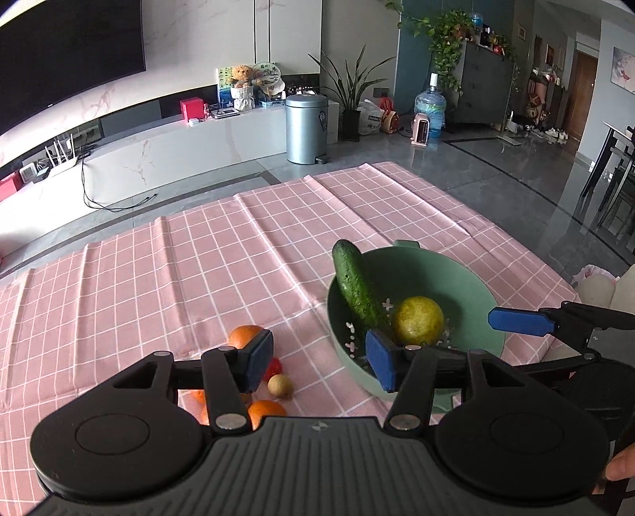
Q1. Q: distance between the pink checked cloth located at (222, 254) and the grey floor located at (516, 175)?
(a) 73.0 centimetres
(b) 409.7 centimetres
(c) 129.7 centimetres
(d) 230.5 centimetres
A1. (d)

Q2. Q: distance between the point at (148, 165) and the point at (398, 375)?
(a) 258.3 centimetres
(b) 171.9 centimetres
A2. (b)

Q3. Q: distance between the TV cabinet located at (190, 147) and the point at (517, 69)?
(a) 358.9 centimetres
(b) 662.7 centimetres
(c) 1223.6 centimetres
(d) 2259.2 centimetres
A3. (a)

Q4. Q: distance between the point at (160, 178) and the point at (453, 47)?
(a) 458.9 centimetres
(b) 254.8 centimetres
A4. (b)

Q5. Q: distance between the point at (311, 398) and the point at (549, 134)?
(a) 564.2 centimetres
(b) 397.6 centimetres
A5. (a)

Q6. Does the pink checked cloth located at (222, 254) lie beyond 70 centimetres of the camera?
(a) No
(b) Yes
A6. (a)

